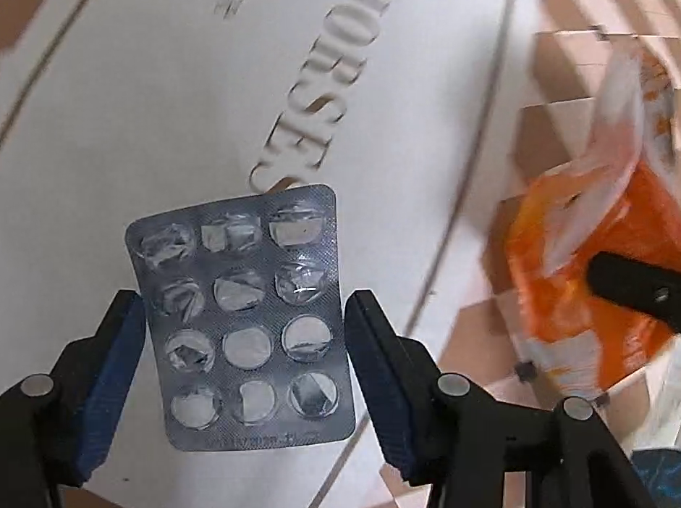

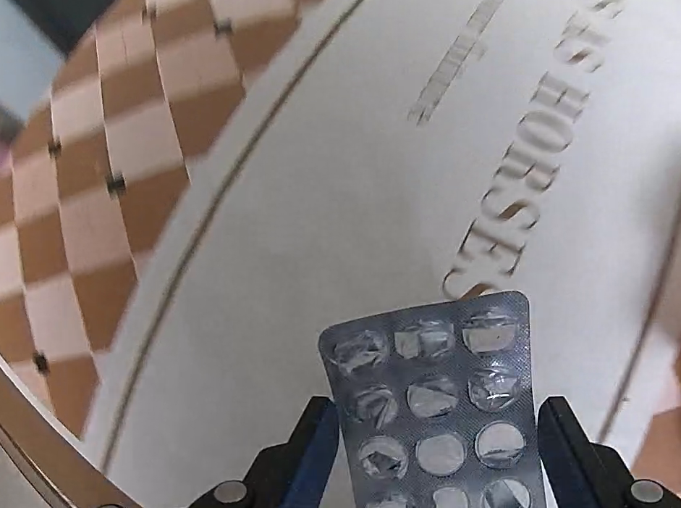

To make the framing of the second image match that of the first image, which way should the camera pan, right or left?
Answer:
right
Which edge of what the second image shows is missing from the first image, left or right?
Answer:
left
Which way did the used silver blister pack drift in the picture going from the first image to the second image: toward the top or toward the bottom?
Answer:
toward the bottom
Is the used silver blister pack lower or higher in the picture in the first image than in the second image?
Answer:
higher
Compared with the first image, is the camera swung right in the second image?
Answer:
no
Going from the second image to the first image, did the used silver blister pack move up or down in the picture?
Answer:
up
